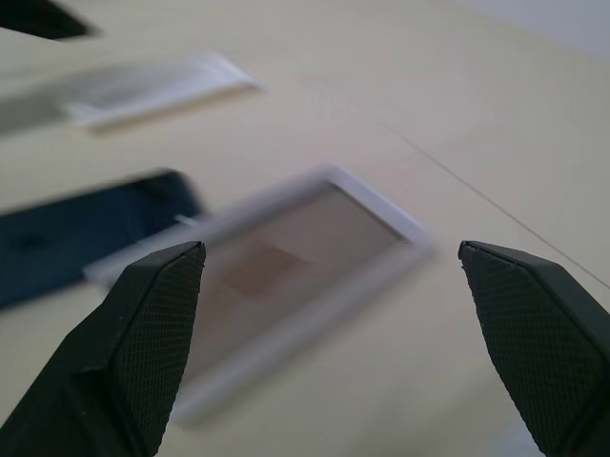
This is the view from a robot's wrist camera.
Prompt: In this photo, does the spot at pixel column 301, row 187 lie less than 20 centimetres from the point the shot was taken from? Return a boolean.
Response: False

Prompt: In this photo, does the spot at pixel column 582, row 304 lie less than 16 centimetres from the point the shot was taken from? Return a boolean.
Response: True

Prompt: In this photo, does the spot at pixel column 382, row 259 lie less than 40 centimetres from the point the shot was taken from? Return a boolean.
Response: True

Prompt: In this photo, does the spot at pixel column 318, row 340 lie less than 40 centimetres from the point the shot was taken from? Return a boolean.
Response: True

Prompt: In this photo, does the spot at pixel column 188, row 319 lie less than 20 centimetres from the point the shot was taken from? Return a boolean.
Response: True

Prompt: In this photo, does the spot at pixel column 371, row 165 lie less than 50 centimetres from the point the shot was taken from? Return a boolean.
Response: True

